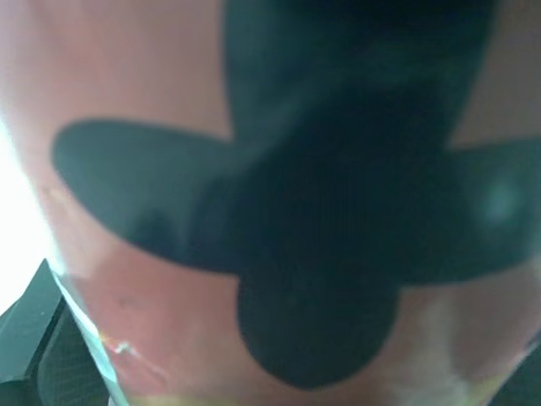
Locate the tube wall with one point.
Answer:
(308, 237)

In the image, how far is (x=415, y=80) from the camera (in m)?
0.05

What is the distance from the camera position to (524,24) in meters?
0.05

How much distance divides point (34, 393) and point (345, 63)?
0.06 metres

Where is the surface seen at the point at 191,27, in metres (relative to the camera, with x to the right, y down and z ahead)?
(-0.008, -0.018, 0.047)

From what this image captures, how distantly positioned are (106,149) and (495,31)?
0.05 m

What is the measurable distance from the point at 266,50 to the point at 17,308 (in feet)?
0.16

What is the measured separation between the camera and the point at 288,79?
0.05 m

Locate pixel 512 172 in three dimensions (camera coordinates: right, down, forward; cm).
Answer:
(3.1, -0.4, 5.9)

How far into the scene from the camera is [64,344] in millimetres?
61

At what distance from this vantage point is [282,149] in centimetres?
5.3

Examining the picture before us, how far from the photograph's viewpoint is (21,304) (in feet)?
0.20

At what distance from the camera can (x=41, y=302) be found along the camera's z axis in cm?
6.3

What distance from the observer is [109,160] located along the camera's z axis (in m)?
0.06
